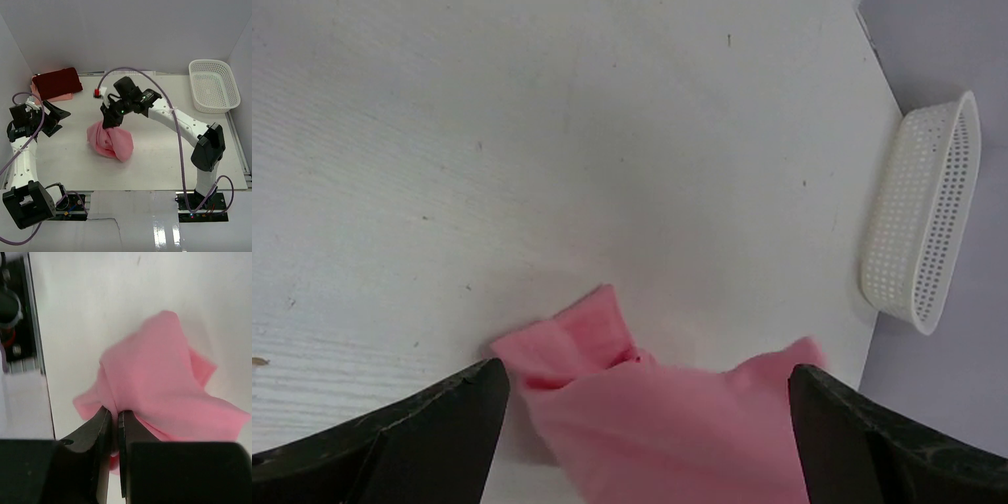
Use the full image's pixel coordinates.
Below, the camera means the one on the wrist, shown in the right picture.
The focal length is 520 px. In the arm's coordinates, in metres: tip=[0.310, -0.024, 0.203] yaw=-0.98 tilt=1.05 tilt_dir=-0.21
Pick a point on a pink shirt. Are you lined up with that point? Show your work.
Pink shirt: pixel (674, 442)
Going straight down, the gripper lands at: (373, 292)
Offset right in the image: about 0.086 m
Offset up in the image: about -0.076 m
Image right, in the arm's axes = (cos(yaw), sin(yaw)) = (cos(-0.98), sin(-0.98)) = (0.557, -0.830)
Image up, in the arm's axes = (-sin(yaw), cos(yaw)) = (0.830, 0.557)
Move = offset right * image right + offset up * image up = 0.086 * (0.557, -0.830) + (-0.076) * (0.830, 0.557) = (-0.015, -0.114) m
Goal = tip + move = (0.310, -0.024) + (-0.015, -0.114) = (0.295, -0.138) m
Distance to move = sqrt((-0.015)^2 + (-0.114)^2) = 0.115 m
Lined up (within 0.02 m)? 0.115 >= 0.02, so no
